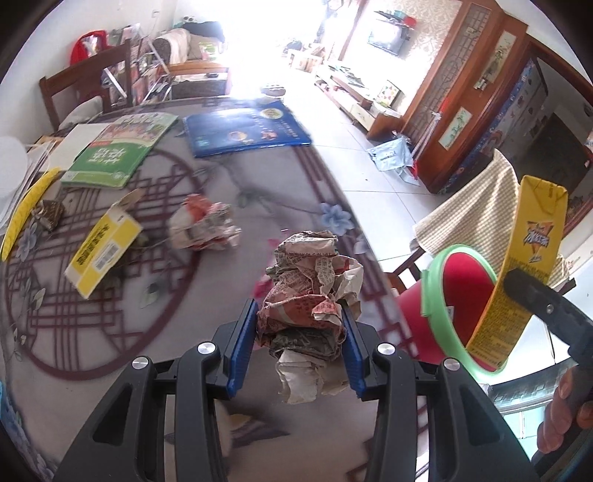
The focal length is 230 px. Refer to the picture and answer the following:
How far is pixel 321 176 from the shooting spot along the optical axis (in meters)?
0.412

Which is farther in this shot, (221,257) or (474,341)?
(221,257)

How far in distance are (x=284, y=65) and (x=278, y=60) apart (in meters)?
0.281

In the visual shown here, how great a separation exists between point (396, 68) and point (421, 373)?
3180 mm

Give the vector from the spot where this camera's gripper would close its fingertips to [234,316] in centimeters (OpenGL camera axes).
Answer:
(-7.0, -3.9, -11.0)

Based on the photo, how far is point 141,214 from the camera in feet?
0.903

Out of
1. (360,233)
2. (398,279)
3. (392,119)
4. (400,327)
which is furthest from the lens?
(392,119)

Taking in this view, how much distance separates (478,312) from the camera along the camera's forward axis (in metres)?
0.359

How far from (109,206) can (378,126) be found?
258.7 cm

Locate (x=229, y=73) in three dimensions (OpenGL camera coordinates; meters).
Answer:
(-0.559, 1.468, -1.412)

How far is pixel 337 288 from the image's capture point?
0.119 meters

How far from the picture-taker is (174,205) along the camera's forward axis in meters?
0.297

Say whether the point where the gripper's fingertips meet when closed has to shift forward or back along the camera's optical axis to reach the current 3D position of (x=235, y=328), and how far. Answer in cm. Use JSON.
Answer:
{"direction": "back", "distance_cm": 3.8}

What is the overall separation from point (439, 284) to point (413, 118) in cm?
246.3

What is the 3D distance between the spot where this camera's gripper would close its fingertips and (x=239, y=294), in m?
0.143

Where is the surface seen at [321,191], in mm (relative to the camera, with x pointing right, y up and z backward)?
(43, 102, -388)

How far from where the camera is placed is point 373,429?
0.647 ft

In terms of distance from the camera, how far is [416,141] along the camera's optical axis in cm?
198.8

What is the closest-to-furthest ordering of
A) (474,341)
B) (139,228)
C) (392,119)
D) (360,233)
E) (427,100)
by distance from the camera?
(474,341) < (139,228) < (360,233) < (427,100) < (392,119)

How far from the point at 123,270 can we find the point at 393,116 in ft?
8.771

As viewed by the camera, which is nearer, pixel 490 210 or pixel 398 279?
pixel 490 210

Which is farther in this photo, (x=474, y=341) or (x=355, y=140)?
(x=355, y=140)

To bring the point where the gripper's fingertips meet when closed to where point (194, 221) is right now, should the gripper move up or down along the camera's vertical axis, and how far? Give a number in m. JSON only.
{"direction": "up", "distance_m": 0.064}

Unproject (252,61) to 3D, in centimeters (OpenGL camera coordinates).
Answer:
(-86.2, 369.8, -327.4)

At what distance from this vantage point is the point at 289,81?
2.934 metres

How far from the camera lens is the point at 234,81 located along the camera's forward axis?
2.442 meters

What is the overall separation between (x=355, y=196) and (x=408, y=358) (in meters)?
1.667
